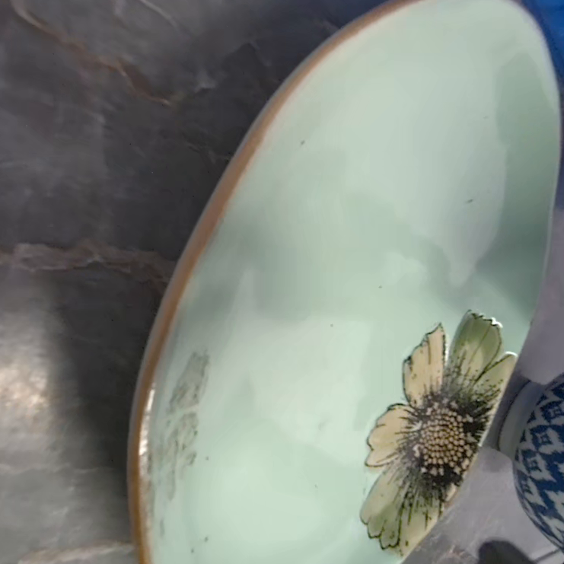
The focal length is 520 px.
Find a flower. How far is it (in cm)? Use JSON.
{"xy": [441, 441], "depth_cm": 21.7}
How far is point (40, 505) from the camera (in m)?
0.12
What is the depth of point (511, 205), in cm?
19.2
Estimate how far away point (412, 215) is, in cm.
16.5
